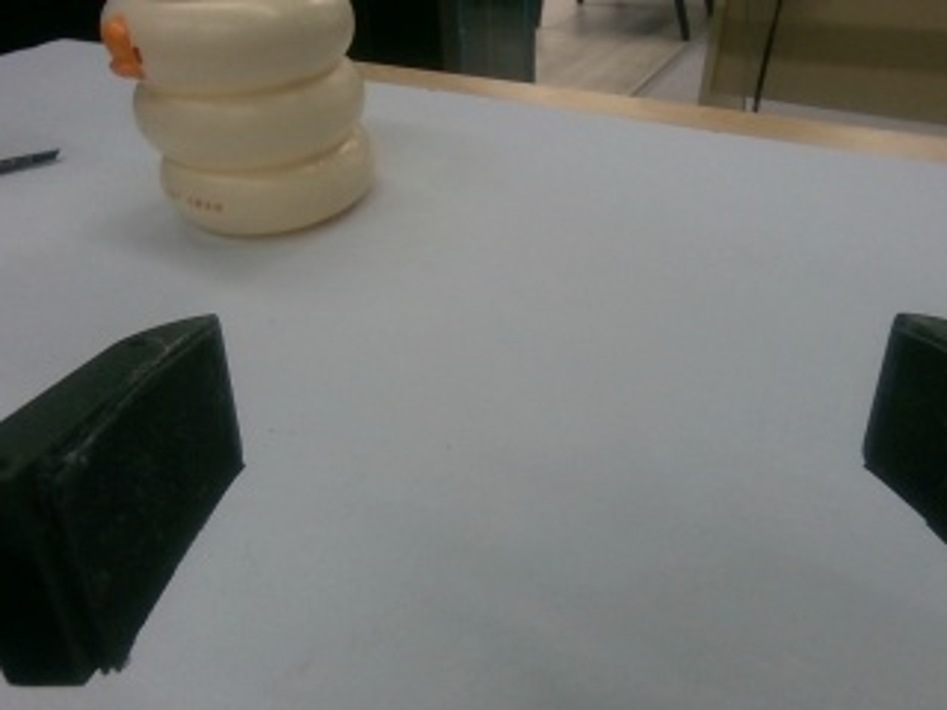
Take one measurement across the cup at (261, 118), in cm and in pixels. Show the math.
True span ≈ 9.3 cm
Edge pixels: (137, 118), (359, 118)
Span in the image = 359 − 137 = 222 px
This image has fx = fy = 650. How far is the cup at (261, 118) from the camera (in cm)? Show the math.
Depth = focal length × true span / span in the image = 650 × 9.3 / 222 = 27.2 cm
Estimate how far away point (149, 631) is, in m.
0.155
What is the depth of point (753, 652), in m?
0.145
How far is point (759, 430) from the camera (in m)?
0.197
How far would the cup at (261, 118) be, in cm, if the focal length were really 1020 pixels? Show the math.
Depth = focal length × true span / span in the image = 1020 × 9.3 / 222 = 42.7 cm
